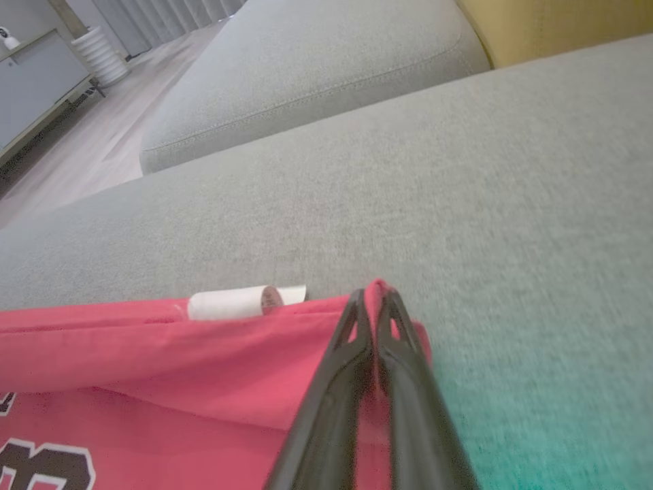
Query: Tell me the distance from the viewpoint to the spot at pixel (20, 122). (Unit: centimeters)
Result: 218.0cm
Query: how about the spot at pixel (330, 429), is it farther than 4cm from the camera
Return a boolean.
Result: True
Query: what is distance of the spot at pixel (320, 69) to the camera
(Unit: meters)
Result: 0.473m
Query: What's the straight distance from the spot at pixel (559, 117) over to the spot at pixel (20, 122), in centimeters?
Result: 284.7cm
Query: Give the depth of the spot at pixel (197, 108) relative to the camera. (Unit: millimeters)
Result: 542mm
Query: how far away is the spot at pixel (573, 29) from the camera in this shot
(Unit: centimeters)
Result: 32.4cm
